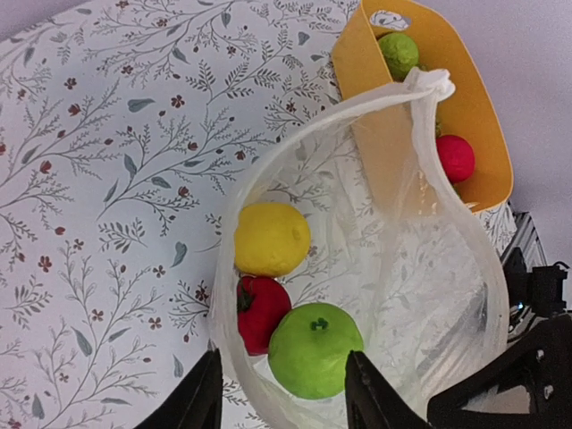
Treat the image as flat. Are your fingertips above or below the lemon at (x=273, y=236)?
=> below
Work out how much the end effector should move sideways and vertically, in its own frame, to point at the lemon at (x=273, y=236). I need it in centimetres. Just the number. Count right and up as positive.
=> -1.0, -4.9
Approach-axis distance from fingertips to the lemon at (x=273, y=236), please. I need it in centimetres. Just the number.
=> 17.0
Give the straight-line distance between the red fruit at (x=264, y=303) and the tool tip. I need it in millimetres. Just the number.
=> 160
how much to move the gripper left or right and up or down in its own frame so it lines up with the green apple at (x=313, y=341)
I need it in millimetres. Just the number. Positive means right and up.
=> 21, -87
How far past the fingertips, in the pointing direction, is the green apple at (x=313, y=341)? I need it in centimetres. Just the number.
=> 8.3
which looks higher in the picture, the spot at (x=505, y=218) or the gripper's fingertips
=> the spot at (x=505, y=218)
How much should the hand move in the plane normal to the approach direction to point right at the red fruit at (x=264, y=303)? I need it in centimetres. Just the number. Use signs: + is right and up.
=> -1.6, -9.2
